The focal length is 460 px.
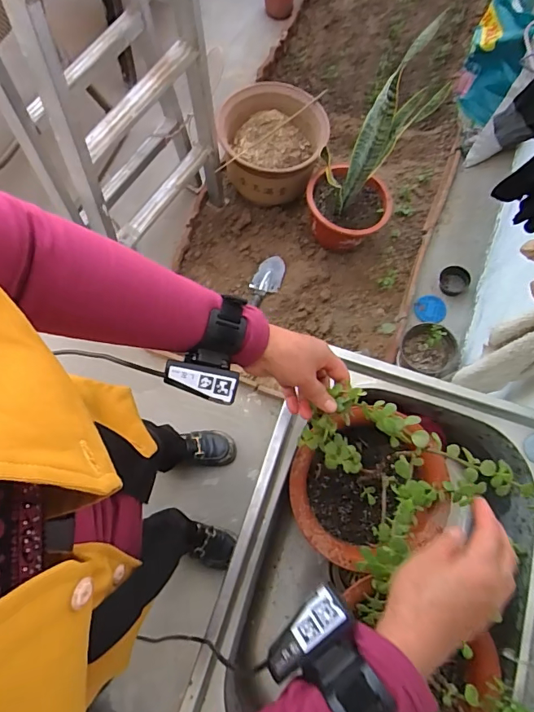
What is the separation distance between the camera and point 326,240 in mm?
1489

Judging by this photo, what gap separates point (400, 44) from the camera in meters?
1.92

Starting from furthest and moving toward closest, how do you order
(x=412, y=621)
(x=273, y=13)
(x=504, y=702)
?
(x=273, y=13)
(x=504, y=702)
(x=412, y=621)

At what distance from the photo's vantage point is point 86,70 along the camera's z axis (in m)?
0.96

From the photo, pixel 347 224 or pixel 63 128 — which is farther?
pixel 347 224

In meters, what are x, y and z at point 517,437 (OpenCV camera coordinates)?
(0.338, 0.110, 0.617)

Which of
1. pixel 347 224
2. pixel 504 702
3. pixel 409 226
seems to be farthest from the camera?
pixel 409 226

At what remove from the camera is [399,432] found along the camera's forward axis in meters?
0.49

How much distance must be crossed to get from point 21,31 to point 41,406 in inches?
26.38

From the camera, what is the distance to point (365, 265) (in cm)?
156.1

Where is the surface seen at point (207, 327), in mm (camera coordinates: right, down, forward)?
(-53, -26, 404)

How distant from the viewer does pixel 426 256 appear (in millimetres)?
1562

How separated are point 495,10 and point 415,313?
3.381 ft

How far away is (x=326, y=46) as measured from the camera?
1.89m

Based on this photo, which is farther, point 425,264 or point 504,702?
point 425,264

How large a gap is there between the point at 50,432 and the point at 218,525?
3.573 ft

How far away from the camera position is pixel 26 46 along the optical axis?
0.65 meters

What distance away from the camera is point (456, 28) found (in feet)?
6.63

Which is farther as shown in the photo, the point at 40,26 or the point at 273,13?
the point at 273,13

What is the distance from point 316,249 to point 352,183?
25.7 cm

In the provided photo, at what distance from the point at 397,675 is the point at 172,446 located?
92.7 cm

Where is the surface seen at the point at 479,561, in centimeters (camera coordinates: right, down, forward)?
(16.1, 15.5, 34.5)

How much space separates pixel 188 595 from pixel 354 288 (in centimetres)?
102.2
